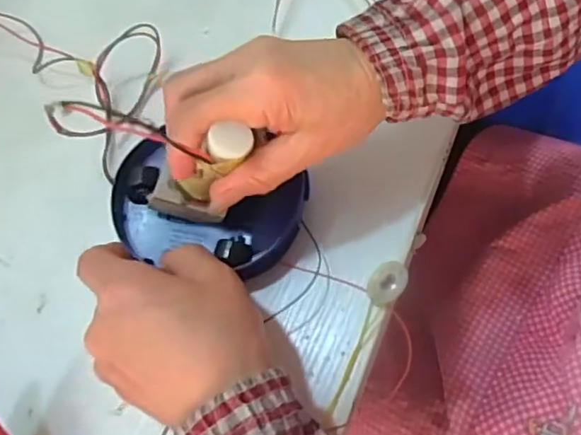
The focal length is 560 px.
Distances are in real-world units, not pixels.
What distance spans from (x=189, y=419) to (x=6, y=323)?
167 mm

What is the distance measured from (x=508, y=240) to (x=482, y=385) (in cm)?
14.4

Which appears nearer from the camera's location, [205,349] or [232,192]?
[205,349]

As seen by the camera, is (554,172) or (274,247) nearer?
(274,247)

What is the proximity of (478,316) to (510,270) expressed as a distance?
5.6cm

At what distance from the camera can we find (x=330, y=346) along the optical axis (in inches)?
12.94

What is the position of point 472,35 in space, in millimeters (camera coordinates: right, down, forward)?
(96, -96, 280)

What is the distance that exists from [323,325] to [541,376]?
22.7cm

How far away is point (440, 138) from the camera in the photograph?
1.182 ft

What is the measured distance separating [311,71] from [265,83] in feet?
0.074

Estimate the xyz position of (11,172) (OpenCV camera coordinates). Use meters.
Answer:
(-0.179, -0.032, 0.420)

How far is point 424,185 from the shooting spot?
0.355 m

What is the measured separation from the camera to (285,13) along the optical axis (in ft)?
1.441

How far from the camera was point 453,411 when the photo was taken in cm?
44.7

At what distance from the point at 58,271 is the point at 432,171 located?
0.238 metres

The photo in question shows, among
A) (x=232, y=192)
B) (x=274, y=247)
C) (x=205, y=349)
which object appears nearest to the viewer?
(x=205, y=349)

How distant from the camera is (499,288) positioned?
1.667ft

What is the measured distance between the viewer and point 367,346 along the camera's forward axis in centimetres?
32.2

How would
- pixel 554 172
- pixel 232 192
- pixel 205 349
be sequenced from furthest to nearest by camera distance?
pixel 554 172, pixel 232 192, pixel 205 349

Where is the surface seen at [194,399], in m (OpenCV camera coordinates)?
(-0.037, 0.076, 0.259)

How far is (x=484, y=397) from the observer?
1.468ft

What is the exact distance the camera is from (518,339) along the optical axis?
0.478 meters
